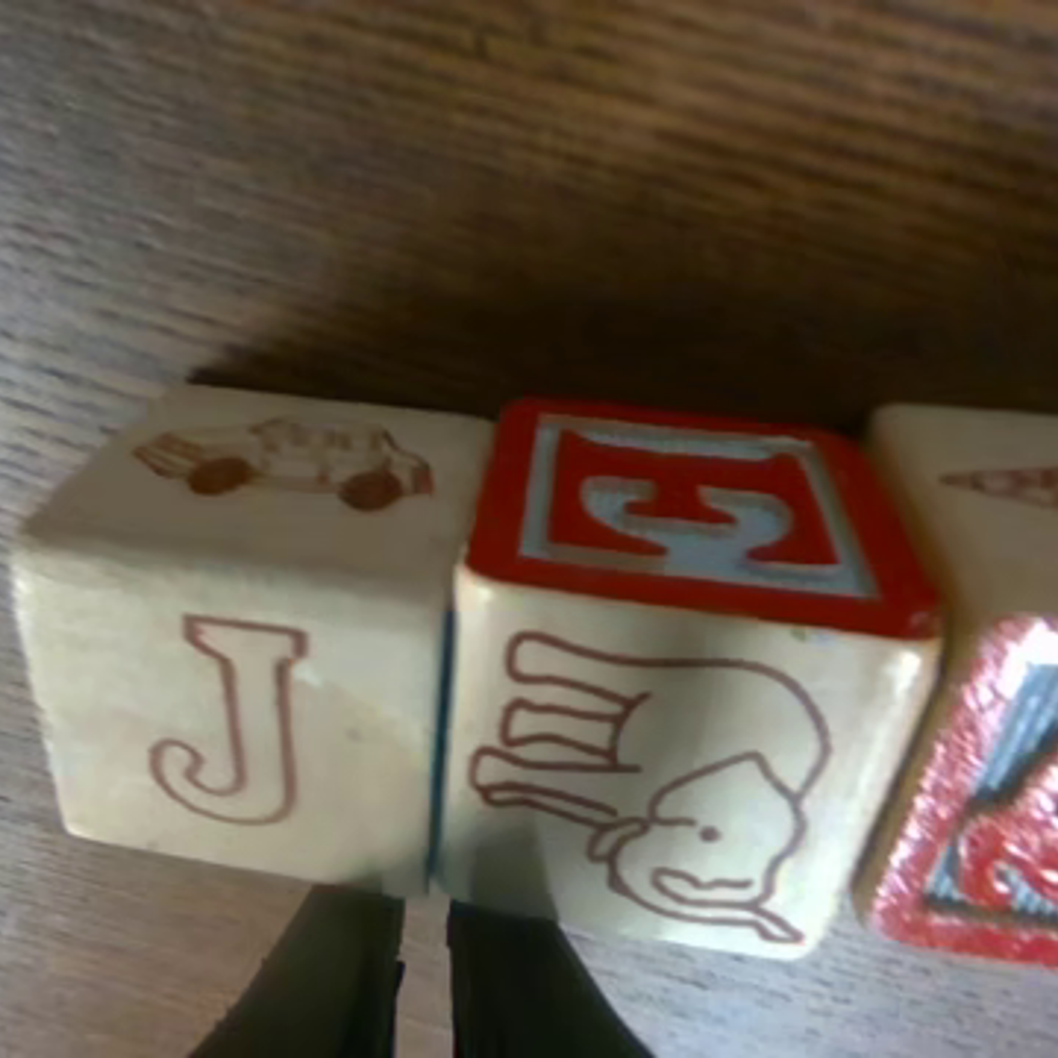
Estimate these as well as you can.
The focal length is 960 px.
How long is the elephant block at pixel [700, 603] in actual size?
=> I make the elephant block at pixel [700, 603] about 4.0 cm.
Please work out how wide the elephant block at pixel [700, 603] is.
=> About 2.8 cm across.
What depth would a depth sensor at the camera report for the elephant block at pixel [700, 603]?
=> 5.7 cm, roughly.
